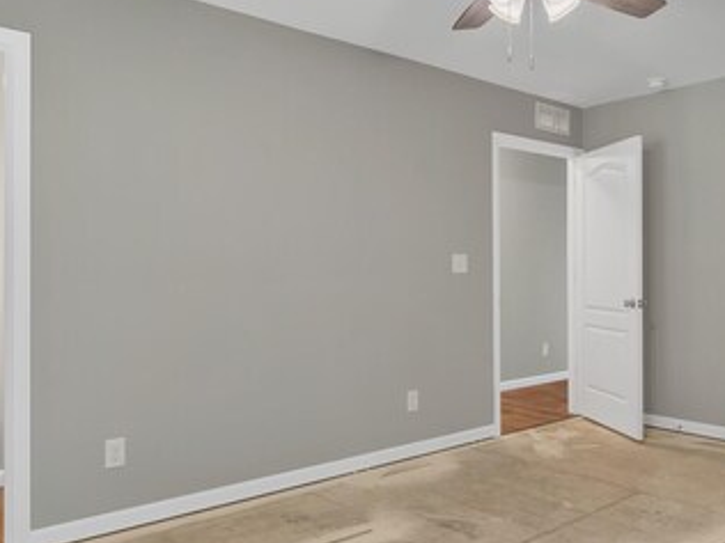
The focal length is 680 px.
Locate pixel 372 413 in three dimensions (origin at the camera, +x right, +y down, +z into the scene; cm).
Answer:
(9, 85, 411)

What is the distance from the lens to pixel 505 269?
21.6 feet

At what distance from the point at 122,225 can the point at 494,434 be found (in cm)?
269

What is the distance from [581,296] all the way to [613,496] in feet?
6.61

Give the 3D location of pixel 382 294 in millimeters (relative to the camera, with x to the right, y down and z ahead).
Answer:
(144, 140, 4161)

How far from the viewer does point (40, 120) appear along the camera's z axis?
3.19 metres

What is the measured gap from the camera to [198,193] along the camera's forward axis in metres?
3.57

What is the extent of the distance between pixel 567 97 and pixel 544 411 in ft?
8.27

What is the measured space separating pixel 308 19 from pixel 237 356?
179 centimetres

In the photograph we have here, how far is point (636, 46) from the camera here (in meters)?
3.72

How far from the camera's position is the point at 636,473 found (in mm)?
3696

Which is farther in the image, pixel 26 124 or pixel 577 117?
pixel 577 117

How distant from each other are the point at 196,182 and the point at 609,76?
2.73m

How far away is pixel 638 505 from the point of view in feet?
10.5

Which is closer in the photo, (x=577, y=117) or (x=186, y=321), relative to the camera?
(x=186, y=321)

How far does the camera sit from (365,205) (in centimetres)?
410

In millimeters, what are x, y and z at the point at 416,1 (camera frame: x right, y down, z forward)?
(278, -1314, 3298)

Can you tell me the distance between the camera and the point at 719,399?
14.1 ft

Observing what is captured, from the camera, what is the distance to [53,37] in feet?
10.5

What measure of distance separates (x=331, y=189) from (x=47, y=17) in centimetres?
151
